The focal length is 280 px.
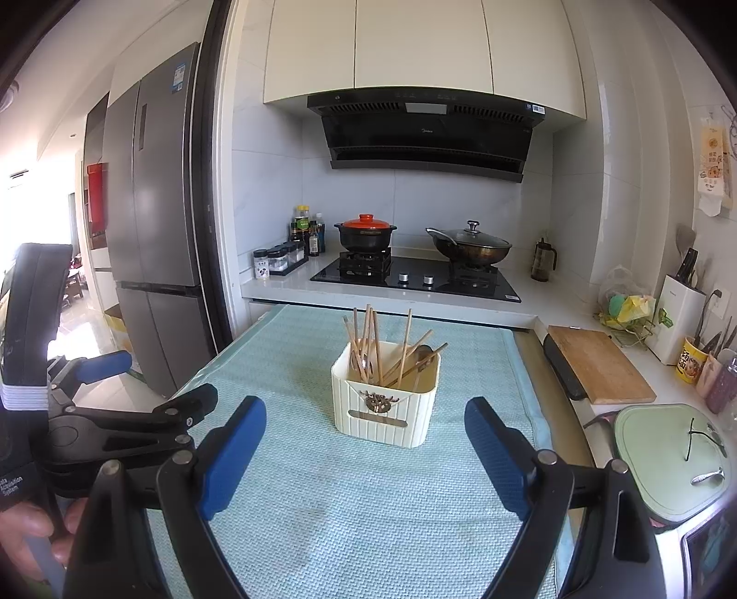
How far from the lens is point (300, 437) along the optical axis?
0.46 meters

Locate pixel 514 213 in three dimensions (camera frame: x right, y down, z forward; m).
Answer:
(0.720, -0.508, 1.152)

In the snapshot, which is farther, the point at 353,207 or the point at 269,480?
the point at 353,207

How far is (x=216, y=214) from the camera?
0.81 metres

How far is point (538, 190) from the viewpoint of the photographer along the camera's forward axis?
1.07 meters

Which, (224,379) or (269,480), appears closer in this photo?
(269,480)

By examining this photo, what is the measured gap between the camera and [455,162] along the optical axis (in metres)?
1.06

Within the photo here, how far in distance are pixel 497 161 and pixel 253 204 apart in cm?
103.7

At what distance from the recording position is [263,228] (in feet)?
3.52

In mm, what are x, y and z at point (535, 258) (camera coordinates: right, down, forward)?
(799, -282, 1125)

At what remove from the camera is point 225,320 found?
0.99 meters

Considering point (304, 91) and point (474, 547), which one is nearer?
point (474, 547)

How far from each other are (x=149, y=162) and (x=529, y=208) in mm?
1732

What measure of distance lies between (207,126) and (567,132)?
1.39 m

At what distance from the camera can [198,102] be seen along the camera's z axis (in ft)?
2.06

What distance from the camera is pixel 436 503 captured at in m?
0.34

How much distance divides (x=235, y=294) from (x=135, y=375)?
1.47 meters
